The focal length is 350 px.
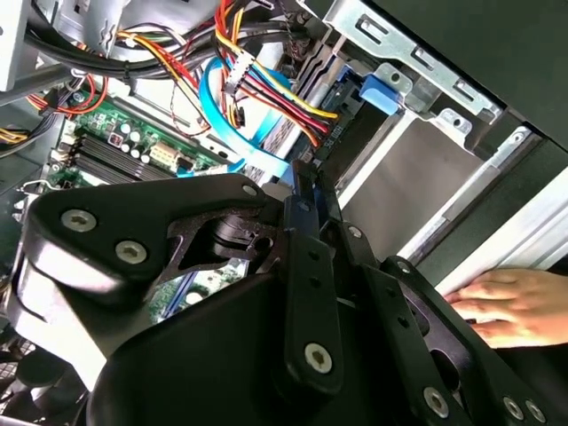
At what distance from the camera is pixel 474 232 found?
6.53 inches

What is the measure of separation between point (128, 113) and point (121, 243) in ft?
0.859

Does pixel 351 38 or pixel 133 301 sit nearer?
pixel 133 301

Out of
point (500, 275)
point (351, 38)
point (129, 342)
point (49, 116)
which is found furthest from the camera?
point (500, 275)

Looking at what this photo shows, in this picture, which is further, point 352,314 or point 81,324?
point 352,314

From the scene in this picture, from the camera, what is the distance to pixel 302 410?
62 millimetres

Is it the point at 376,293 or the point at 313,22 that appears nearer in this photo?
the point at 376,293

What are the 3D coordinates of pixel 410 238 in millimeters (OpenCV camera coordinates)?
(64, 14, 176)

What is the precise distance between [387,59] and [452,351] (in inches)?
4.40

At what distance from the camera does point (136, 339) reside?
6.2cm

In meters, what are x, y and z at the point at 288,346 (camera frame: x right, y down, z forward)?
(0.001, 0.025, 0.064)

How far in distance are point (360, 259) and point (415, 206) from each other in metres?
0.125

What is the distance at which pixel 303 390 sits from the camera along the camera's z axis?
0.196 feet

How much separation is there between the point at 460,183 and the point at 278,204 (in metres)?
0.095

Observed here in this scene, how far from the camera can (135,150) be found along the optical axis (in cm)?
29.6

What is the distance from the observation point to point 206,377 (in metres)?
0.060

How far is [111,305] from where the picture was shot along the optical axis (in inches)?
2.70

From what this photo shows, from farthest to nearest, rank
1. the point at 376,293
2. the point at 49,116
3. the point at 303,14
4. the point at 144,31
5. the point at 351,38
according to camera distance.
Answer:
the point at 49,116 → the point at 144,31 → the point at 303,14 → the point at 351,38 → the point at 376,293

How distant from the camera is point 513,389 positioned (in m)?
0.085

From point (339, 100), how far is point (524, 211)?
31.1 cm

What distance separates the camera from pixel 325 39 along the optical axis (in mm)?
225

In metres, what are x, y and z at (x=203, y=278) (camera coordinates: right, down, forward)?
(-0.086, 0.073, 0.382)

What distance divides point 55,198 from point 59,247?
0.54 inches
